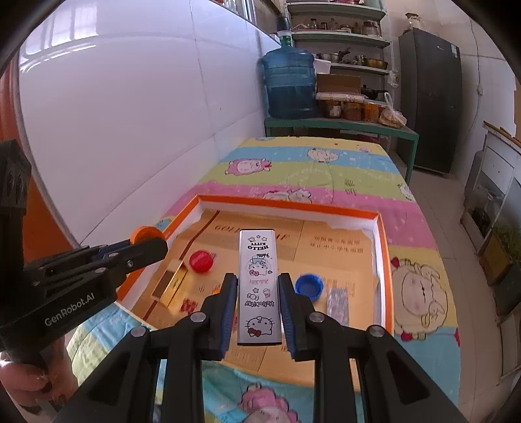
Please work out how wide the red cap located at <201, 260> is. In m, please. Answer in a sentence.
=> The red cap located at <201, 260> is roughly 0.032 m across.
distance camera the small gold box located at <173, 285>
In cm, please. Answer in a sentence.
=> The camera is separated from the small gold box located at <173, 285> by 22.2 cm.
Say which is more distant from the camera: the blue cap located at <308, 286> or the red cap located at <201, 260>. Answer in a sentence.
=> Measured from the camera, the farther of the blue cap located at <308, 286> and the red cap located at <201, 260> is the red cap.
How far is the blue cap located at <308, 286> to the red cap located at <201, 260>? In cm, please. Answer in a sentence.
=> Between the blue cap located at <308, 286> and the red cap located at <201, 260>, the distance is 13.3 cm.
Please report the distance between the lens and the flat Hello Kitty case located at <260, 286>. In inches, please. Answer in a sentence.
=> In camera coordinates, the flat Hello Kitty case located at <260, 286> has a depth of 4.6 in.
